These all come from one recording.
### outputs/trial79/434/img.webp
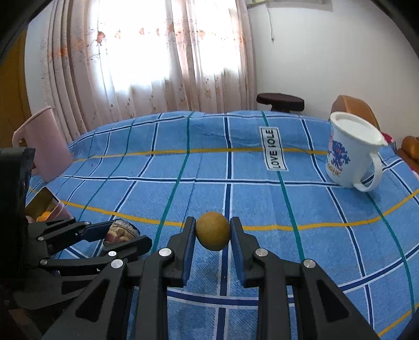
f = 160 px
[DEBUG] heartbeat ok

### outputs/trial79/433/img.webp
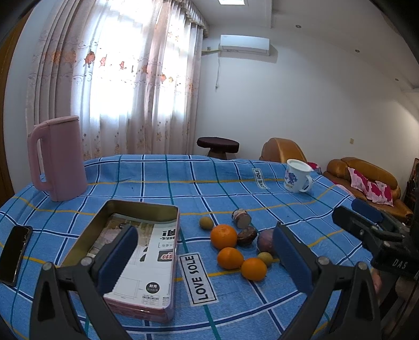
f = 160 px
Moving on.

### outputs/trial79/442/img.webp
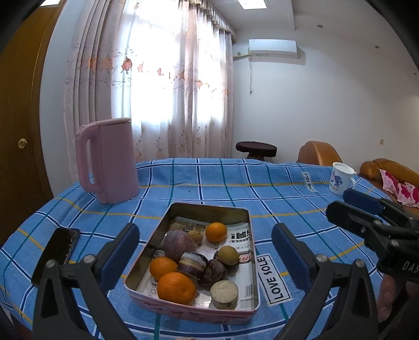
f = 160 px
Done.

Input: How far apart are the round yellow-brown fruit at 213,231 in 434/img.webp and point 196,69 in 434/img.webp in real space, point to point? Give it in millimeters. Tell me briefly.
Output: Close to 1567 mm.
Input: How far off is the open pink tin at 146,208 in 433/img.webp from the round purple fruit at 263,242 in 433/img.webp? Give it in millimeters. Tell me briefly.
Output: approx 226 mm
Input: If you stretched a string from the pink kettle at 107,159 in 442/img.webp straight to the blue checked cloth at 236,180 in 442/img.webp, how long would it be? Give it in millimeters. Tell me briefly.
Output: Approximately 370 mm.
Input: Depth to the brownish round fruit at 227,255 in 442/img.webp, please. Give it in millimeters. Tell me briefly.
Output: About 191 mm.
